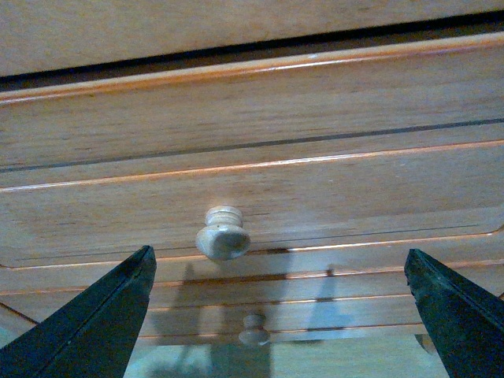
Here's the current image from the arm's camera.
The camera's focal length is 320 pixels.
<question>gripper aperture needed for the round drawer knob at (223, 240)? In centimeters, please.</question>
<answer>2.0</answer>
